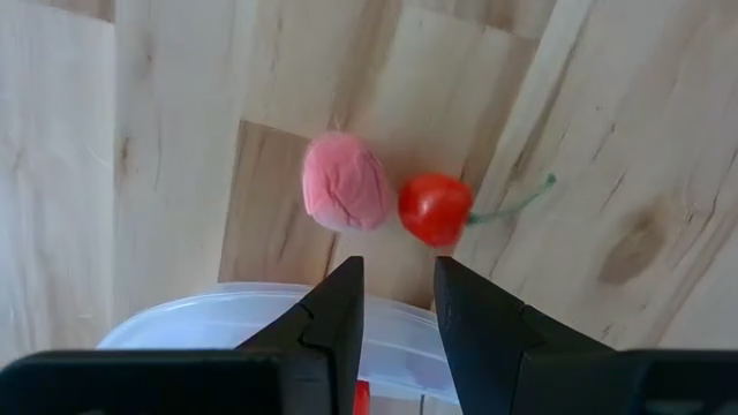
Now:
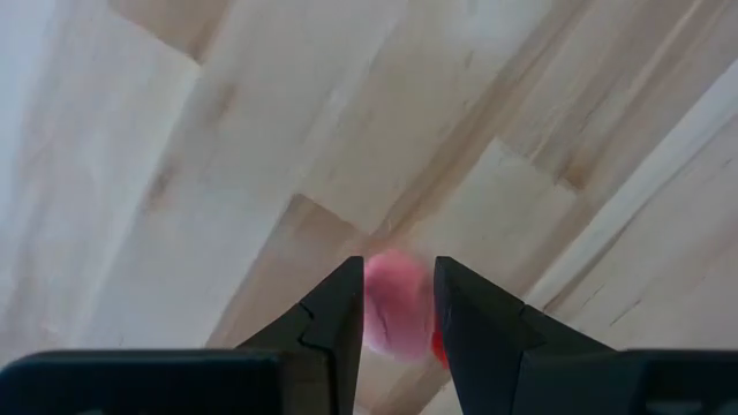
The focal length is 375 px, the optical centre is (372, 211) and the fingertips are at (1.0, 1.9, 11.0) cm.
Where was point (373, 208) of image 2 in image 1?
[315, 112]
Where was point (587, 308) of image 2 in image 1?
[563, 147]
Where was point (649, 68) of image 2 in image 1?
out of view
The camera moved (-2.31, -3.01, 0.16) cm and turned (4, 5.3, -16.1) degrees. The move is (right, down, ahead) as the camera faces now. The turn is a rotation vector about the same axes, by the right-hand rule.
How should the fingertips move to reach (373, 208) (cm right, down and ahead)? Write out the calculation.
Same point in image 1: (315, 112)
Lens distortion: small
Without the rotation = (315, 112) rotated by (-4, -5.3, 16.1) degrees = (307, 121)
Parallax in y = 121 − 208 = -87 px
Pixels from centre = 121 − 211 = -90 px
Depth = (focal length × move down − pixels from centre × move ahead) ÷ parallax = (375 × (-3.01) − (-90) × 0.16) ÷ (-87) = (-1128.75 − (-14.4)) ÷ (-87) = -1114.35 ÷ (-87) = 12.8 cm
Right of the camera = (x − centre x) × depth ÷ focal length = (373 − 372) × 12.8 ÷ 375 = 0.0 cm
Down from the camera = (y − centre y) × depth ÷ focal length = (208 − 211) × 12.8 ÷ 375 = -0.1 cm
Offset = (right, down, depth) − fingertips = (0.0, -0.1, 12.8) − (1.0, 1.9, 11.0) = (-1.0, -2.0, 1.8) cm
If I closed now, would that point be between the fingertips? no
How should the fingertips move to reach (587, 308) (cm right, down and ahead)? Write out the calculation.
Same point in image 1: (563, 147)
Lens distortion: small
Without the rotation = (563, 147) rotated by (-4, -5.3, 16.1) degrees = (527, 223)
Parallax in y = 223 − 308 = -85 px
Pixels from centre = 223 − 211 = 12 px
Depth = (focal length × move down − pixels from centre × move ahead) ÷ parallax = (375 × (-3.01) − 12 × 0.16) ÷ (-85) = (-1128.75 − 1.92) ÷ (-85) = -1130.67 ÷ (-85) = 13.3 cm
Right of the camera = (x − centre x) × depth ÷ focal length = (587 − 372) × 13.3 ÷ 375 = 7.6 cm
Down from the camera = (y − centre y) × depth ÷ focal length = (308 − 211) × 13.3 ÷ 375 = 3.4 cm
Offset = (right, down, depth) − fingertips = (7.6, 3.4, 13.3) − (1.0, 1.9, 11.0) = (6.6, 1.5, 2.3) cm
If I closed now, would that point be between the fingertips? no
